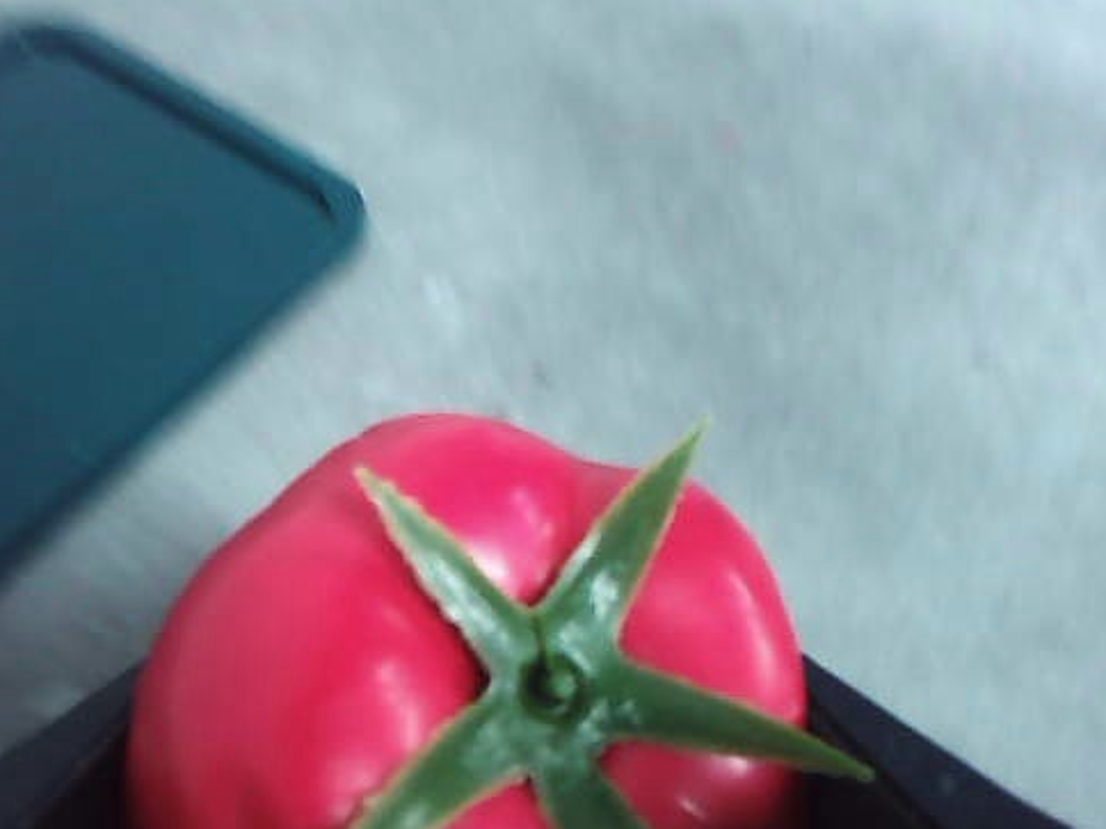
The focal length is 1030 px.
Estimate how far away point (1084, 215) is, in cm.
43.9
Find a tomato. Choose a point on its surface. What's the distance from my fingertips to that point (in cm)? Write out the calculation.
Where the fingertips would meet: at (480, 681), depth ~ 12.3 cm
Tomato: at (380, 791), depth ~ 8.1 cm
Forward = object depth - fingertip depth = 8.1 - 12.3 = -4.2 cm
Right of the fingertips ~ -0.8 cm
Down from the fingertips ~ -0.2 cm
Total distance = sqrt(forward**2 + right**2 + down**2) = sqrt((-4.2)**2 + (-0.8)**2 + (-0.2)**2) = 4.3 cm
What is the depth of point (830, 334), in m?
0.372
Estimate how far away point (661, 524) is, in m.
0.101
